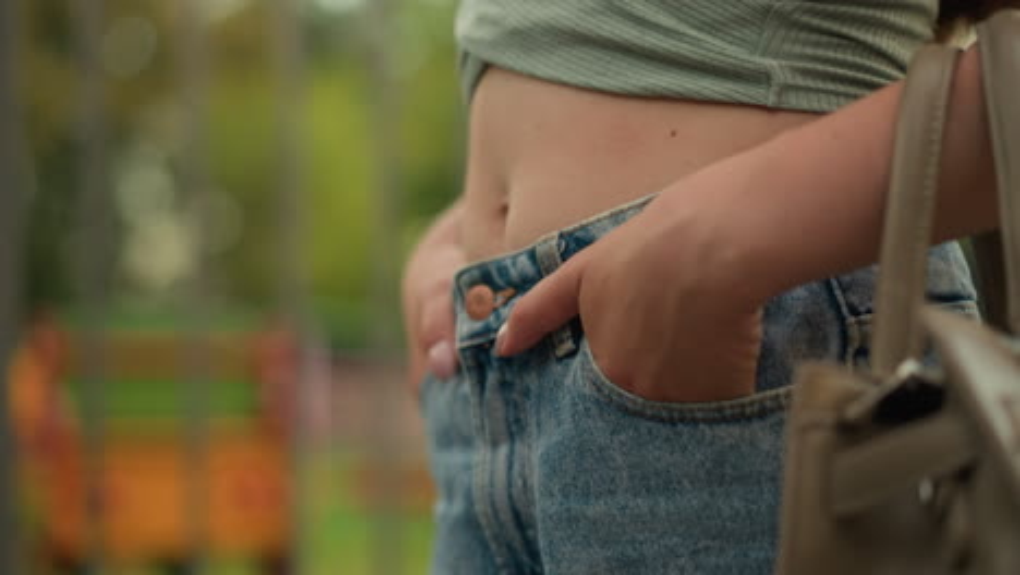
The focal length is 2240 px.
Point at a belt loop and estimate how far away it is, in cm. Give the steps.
Position in the image: (550, 266)
Edge pixels: (548, 234), (565, 356)
Span in pixels = √((565 − 548)² + (356 − 234)²) = 123 px
Actual span ≈ 5.7 cm
Distance from the camera = focal length × actual span ÷ span in pixels = 2240 × 5.7 ÷ 123 = 103.8 cm
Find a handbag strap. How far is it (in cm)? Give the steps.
Position in the image: (912, 205)
Edge pixels: (885, 375), (933, 44)
Span in pixels = √((933 − 885)² + (375 − 44)²) = 334 px
Actual span ≈ 13.2 cm
Distance from the camera = focal length × actual span ÷ span in pixels = 2240 × 13.2 ÷ 334 = 88.5 cm
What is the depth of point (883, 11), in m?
1.019
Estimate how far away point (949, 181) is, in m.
0.899
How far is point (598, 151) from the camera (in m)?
1.037
